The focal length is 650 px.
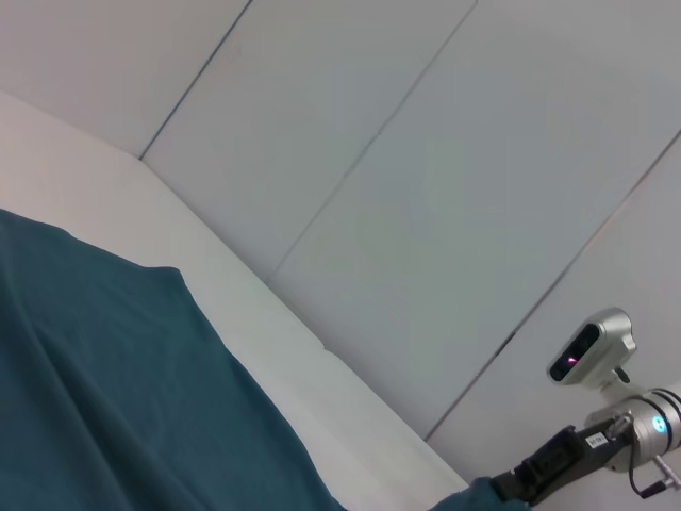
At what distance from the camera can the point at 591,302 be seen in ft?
2.931

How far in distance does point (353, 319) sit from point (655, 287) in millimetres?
435

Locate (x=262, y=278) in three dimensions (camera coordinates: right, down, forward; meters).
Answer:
(-0.123, 0.032, 1.122)

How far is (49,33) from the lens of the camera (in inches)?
39.72

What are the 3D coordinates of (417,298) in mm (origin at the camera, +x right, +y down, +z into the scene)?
(130, 60, 1002)

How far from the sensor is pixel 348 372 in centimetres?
98.7

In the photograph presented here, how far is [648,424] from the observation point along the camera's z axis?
0.577 m

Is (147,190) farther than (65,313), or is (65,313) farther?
(147,190)

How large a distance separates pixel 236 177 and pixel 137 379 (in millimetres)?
703

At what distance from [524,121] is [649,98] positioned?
167 mm

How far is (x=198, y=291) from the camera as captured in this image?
0.831 meters

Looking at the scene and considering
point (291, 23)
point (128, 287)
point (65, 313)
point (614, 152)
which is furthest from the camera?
point (291, 23)

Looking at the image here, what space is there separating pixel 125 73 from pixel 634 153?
2.709 ft

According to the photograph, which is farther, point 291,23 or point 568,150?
point 291,23

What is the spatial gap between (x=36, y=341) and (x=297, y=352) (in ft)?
1.535

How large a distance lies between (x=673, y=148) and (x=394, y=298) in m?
0.439

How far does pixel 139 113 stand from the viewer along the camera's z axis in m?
1.198

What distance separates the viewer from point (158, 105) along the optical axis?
1.211 meters

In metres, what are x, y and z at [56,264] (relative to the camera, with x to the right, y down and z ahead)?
(-0.258, 0.004, 0.609)

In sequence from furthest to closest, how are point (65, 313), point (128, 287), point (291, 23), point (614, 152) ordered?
1. point (291, 23)
2. point (614, 152)
3. point (128, 287)
4. point (65, 313)

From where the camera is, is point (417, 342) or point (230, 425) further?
point (417, 342)

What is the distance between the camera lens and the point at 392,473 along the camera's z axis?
0.735 meters

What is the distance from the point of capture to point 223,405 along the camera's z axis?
580 mm
